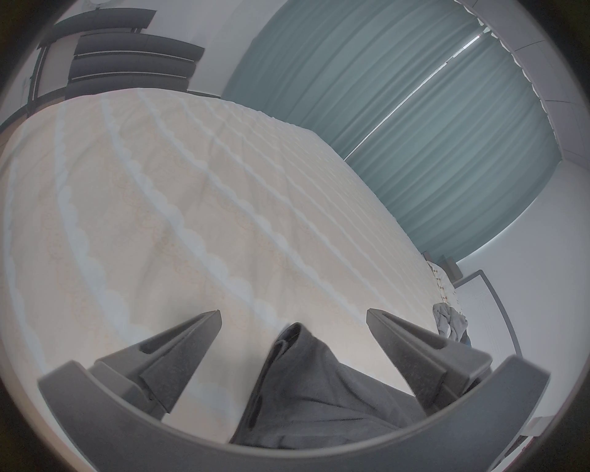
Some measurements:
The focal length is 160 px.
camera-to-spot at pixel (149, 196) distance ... 11.3 cm
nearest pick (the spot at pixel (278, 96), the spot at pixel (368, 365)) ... the spot at pixel (368, 365)
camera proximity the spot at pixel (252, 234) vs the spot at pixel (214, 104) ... the spot at pixel (252, 234)
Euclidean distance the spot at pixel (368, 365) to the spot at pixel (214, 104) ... 60.8 cm
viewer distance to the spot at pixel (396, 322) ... 6.9 cm
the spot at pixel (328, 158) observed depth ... 74.4 cm
